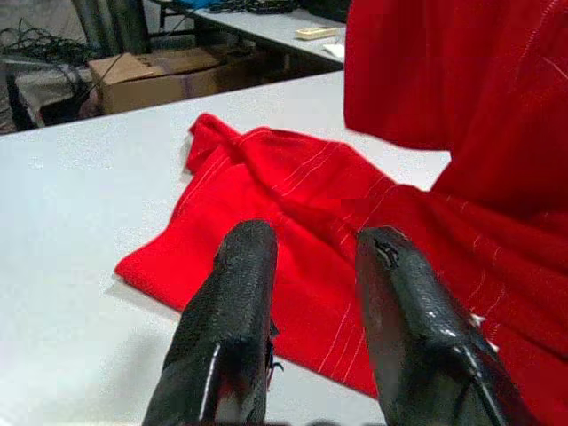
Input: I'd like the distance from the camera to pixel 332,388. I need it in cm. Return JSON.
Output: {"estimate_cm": 19.5}
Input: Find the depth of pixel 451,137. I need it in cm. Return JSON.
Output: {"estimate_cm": 23.6}
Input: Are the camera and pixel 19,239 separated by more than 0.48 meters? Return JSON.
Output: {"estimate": false}
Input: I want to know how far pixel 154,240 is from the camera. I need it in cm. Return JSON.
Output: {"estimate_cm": 27.4}
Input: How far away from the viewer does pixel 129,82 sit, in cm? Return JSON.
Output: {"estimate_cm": 102.1}
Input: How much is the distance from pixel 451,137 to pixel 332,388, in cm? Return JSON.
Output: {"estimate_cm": 17.4}
